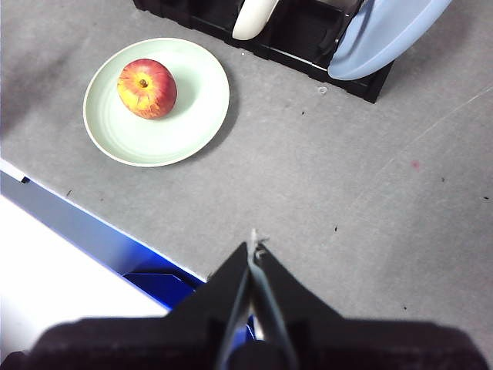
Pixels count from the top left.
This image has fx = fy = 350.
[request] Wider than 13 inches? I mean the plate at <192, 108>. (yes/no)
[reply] no
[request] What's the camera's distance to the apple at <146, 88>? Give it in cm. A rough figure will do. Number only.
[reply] 43
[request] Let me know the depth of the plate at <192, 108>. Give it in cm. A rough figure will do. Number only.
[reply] 49
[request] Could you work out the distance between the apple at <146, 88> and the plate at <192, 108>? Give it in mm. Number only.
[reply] 74
